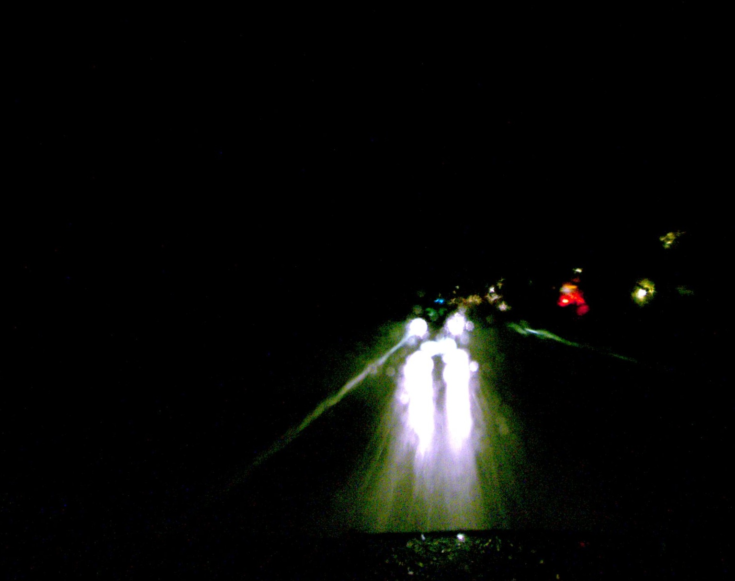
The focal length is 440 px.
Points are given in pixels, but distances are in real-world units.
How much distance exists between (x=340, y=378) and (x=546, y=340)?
11.1 metres

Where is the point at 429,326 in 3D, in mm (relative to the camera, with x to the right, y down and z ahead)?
(2266, 1339, 16078)

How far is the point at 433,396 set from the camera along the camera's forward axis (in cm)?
795

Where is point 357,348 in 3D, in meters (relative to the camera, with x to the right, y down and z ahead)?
(-0.35, 2.01, 15.35)

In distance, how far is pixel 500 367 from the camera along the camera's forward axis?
1088 centimetres

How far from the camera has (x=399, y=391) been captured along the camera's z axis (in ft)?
28.6

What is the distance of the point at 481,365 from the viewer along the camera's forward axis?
11.6 metres

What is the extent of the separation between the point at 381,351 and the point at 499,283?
44592 mm

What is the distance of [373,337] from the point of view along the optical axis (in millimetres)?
19763

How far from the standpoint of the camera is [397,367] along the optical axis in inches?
483

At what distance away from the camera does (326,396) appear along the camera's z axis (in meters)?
7.74

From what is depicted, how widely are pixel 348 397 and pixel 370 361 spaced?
4423 mm

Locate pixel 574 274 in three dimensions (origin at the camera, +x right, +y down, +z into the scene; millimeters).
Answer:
(8463, -690, 16902)

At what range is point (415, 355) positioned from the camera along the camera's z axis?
49.4ft

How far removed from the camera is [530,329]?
22694 mm

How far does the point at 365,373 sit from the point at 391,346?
274 inches

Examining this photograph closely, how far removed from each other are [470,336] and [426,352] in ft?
20.9

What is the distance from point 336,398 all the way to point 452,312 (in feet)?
38.6
